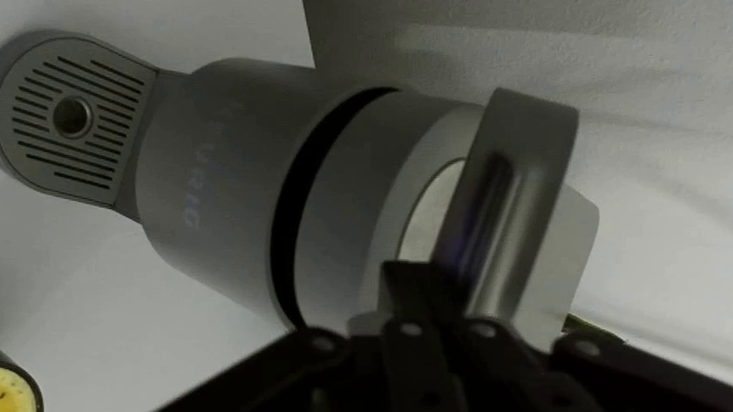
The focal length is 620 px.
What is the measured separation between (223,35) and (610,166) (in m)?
0.45

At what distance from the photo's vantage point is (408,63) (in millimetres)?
831

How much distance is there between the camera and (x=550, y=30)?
0.69 metres

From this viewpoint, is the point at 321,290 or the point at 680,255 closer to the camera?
the point at 321,290

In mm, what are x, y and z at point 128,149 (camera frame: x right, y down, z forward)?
(-179, -43, 458)

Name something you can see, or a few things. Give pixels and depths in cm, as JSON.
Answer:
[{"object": "handle bar", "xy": [516, 195], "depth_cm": 16.4}]

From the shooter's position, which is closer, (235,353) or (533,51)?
(235,353)

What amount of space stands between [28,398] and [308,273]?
24.7 cm

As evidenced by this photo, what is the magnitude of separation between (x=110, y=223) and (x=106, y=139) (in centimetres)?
7.7

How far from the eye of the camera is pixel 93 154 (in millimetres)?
438

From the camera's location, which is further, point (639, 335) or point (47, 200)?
point (639, 335)

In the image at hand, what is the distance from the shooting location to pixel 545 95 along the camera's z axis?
28.92 inches

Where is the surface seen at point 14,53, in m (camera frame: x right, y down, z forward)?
(-0.227, -0.099, 0.386)

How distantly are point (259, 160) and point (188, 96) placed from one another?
2.45 inches

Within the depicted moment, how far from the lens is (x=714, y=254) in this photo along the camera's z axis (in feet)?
2.26

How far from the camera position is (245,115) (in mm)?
247

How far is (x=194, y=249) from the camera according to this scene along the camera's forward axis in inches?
10.29

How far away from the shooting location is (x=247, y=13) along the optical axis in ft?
1.77
